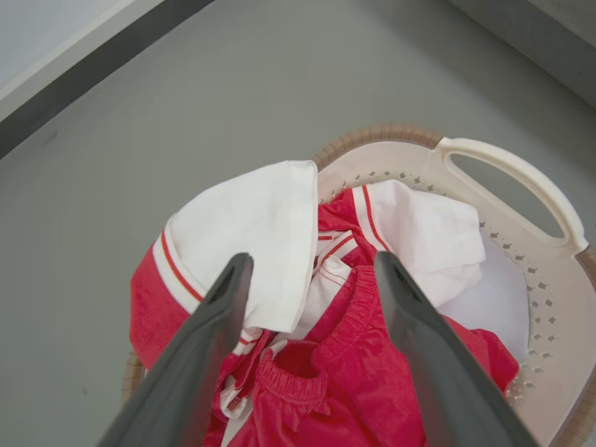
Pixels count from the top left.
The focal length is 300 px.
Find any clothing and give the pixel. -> x=257, y=217
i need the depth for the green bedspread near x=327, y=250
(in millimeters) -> Not in view.
